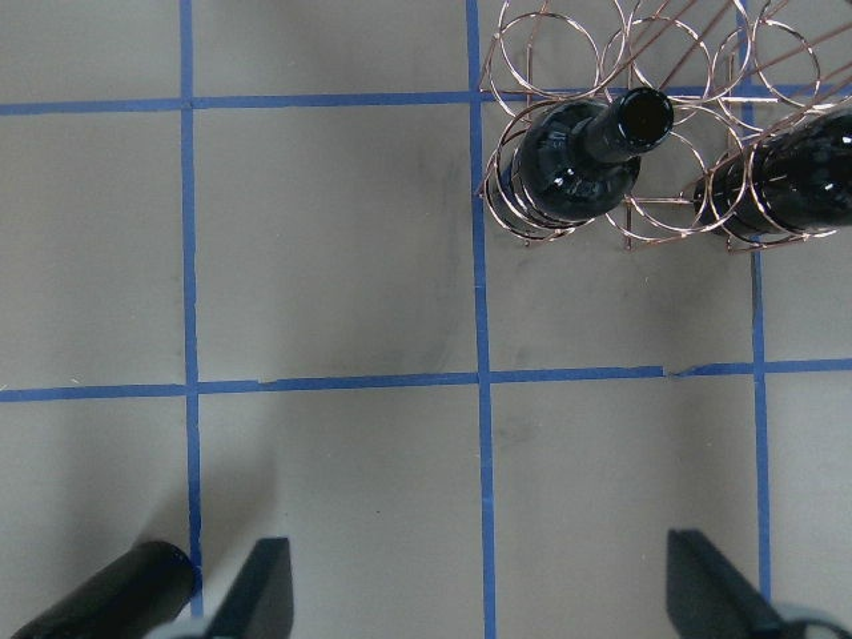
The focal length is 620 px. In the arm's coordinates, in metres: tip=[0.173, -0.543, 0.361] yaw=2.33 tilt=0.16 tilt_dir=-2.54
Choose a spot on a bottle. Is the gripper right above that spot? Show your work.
Bottle: at (803, 167)
Where the gripper would land: (435, 415)
Error right in the image ≈ 0.226 m
Error up in the image ≈ 0.162 m
Image right, in the arm's axes = (cos(yaw), sin(yaw)) = (cos(2.33), sin(2.33)) = (-0.688, 0.725)
Image up, in the arm's axes = (-sin(yaw), cos(yaw)) = (-0.725, -0.688)
Move = error right · image right + error up · image up = 0.226 · (-0.688, 0.725) + 0.162 · (-0.725, -0.688) = (-0.273, 0.052) m
New position = tip + move = (0.173, -0.543) + (-0.273, 0.052) = (-0.100, -0.491) m
Distance to move = √((-0.273)² + 0.052²) = 0.278 m
Lined up (within 0.02 m)? 0.278 ≥ 0.02, so no
